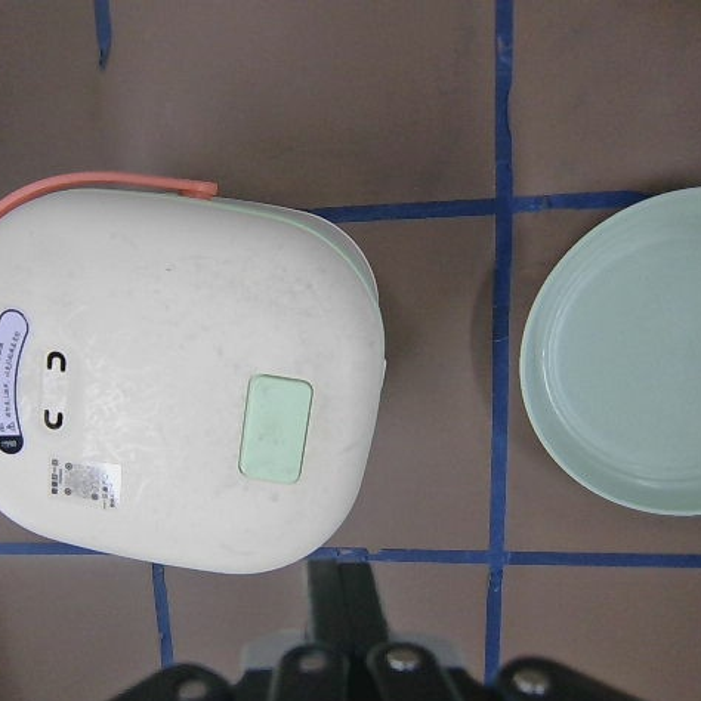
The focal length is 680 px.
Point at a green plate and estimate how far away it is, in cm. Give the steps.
Position in the image: (641, 343)
Endpoints: (638, 204), (638, 508)
Apparent size = 508 - 204 = 304 px
Physical size: about 19.1 cm
Distance from the camera = focal length * physical size / apparent size = 680 * 19.1 / 304 = 42.7 cm
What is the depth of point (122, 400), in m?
0.28
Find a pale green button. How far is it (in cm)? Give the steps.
Position in the image: (278, 400)
Endpoints: (267, 481), (282, 377)
Apparent size = sqrt((282 - 267)^2 + (481 - 377)^2) = 105 px
Physical size: about 4.5 cm
Distance from the camera = focal length * physical size / apparent size = 680 * 4.5 / 105 = 29.1 cm
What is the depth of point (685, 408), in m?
0.43
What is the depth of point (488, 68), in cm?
40.5
